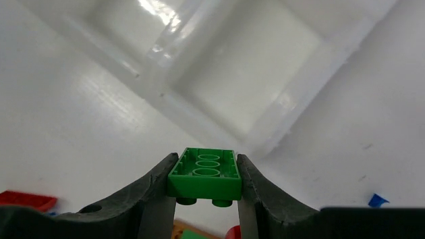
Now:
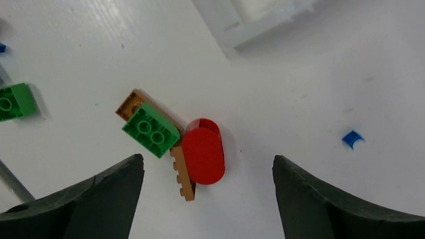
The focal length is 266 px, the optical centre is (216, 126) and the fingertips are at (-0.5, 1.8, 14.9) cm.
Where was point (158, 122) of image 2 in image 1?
out of view
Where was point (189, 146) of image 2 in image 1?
out of view
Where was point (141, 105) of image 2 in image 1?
[182, 234]
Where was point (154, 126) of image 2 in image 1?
out of view
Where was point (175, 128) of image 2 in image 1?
out of view
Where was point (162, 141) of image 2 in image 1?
out of view
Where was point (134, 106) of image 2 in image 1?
[176, 235]
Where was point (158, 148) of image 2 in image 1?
out of view
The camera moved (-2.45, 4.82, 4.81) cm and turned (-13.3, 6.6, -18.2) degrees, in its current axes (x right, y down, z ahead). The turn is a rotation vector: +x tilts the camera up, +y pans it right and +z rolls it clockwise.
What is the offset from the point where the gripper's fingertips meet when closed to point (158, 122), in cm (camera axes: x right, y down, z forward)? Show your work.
In image 1: out of view, so can't triangulate
Estimated depth ≈ 25.9 cm
Right of the camera = (x - centre x) * depth / focal length = (158 - 216) * 25.9 / 266 = -5.6 cm
Down from the camera = (y - centre y) * depth / focal length = (122 - 126) * 25.9 / 266 = -0.4 cm
Offset = (right, down, depth) - fingertips = (-5.6, -0.4, 25.9) - (-0.5, 1.8, 14.9) = (-5.1, -2.2, 11.0) cm
Would the fingertips close on that exact spot? no
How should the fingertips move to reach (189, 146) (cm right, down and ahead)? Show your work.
In image 1: out of view, so can't triangulate
Estimated depth ≈ 26.0 cm
Right of the camera = (x - centre x) * depth / focal length = (189 - 216) * 26.0 / 266 = -2.6 cm
Down from the camera = (y - centre y) * depth / focal length = (146 - 126) * 26.0 / 266 = 2.0 cm
Offset = (right, down, depth) - fingertips = (-2.6, 2.0, 26.0) - (-0.5, 1.8, 14.9) = (-2.1, 0.2, 11.1) cm
Would the fingertips close on that exact spot? no
